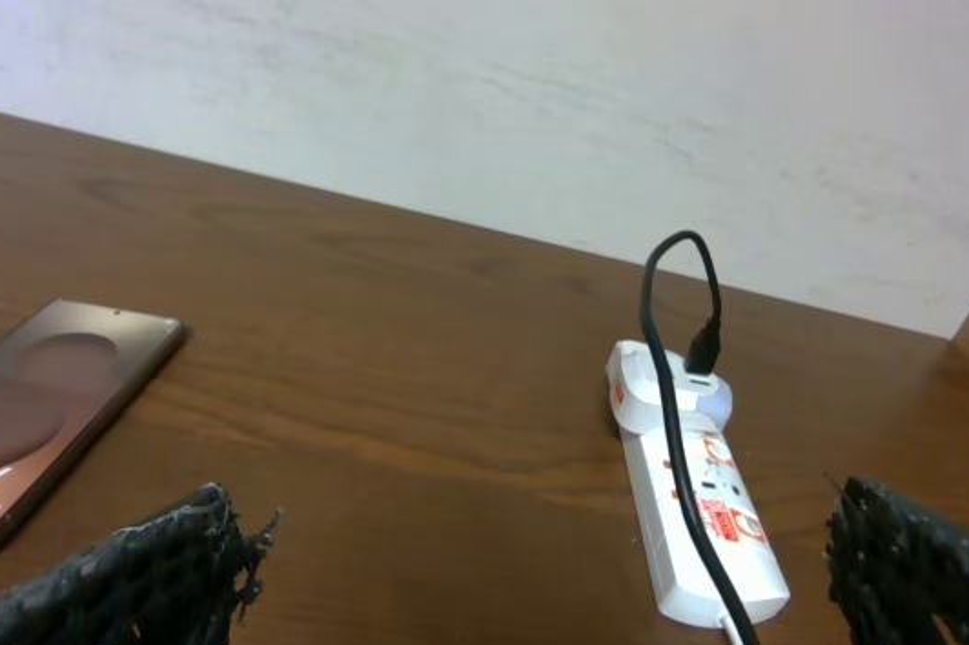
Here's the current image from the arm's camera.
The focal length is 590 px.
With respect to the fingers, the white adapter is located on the right.
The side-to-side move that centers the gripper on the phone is 23.6 cm to the left.
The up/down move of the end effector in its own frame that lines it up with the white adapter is 14.9 cm down.
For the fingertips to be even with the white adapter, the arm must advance 12.4 cm.
